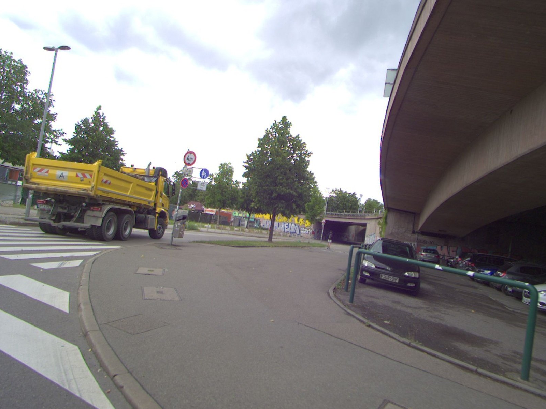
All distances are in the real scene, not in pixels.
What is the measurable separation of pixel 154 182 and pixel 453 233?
33.0 meters

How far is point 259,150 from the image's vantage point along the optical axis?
24038 millimetres

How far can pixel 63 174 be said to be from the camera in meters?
10.9

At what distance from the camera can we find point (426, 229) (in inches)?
1452

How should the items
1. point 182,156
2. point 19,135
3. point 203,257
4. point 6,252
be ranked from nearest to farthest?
point 6,252
point 203,257
point 182,156
point 19,135

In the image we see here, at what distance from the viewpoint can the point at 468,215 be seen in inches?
937

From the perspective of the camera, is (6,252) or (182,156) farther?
(182,156)

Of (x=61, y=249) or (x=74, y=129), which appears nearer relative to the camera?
(x=61, y=249)

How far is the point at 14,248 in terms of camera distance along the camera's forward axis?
7.94 meters

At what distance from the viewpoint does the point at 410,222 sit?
40.5 m

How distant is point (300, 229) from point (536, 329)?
7080 cm

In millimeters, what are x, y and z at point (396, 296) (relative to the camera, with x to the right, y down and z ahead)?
(3112, 2245, 8562)

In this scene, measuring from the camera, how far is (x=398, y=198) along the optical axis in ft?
113

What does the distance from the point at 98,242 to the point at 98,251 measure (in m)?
2.61

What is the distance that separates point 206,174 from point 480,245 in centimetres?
3595

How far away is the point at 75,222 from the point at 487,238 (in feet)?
131

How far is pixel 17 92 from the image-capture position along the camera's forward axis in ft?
85.0

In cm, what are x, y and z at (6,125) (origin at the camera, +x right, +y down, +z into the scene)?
(-1922, -546, 2401)

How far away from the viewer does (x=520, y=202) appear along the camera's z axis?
17072 millimetres

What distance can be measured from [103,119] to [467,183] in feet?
106

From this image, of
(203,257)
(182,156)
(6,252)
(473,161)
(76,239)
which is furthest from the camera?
(473,161)

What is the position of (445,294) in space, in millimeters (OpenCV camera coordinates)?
(5681, 2875, 11165)
